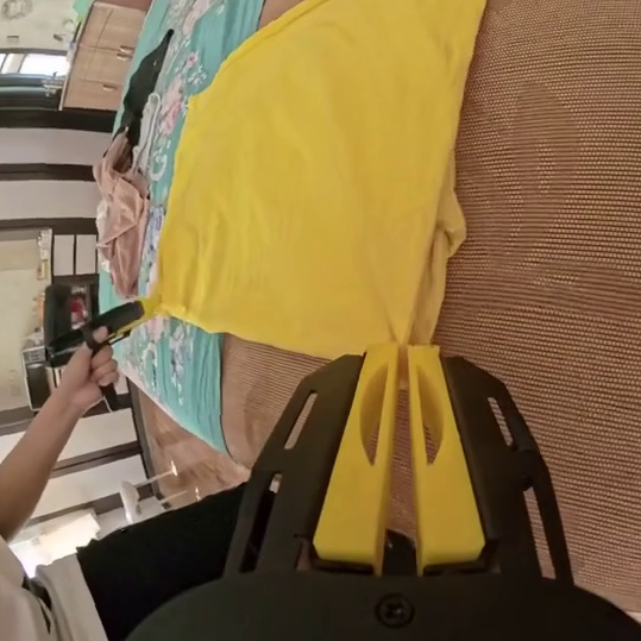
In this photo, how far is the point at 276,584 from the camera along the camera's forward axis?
4.7 centimetres

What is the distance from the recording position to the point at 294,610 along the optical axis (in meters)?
0.042

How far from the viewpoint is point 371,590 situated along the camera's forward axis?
0.044m

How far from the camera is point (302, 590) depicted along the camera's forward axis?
4.5 cm

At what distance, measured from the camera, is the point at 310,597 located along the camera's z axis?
4.4 cm

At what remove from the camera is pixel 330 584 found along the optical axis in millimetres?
46

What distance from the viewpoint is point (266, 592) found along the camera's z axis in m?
0.046
